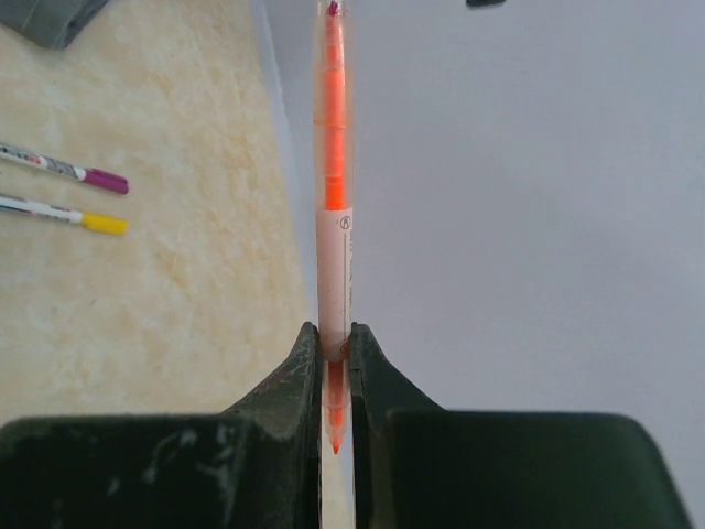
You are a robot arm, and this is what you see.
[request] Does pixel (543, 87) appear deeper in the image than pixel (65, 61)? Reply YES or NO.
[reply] YES
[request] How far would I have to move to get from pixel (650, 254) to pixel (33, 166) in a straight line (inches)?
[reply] ~24.6 inches
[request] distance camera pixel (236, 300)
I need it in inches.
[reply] Looks like 20.0 inches.
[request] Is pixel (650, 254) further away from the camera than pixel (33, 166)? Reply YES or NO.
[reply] YES
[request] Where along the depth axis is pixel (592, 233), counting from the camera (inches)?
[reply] 20.9 inches or so.
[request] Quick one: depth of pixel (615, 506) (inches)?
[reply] Looks like 1.2 inches.
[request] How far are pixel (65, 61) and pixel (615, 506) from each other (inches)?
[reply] I'd say 18.0 inches.
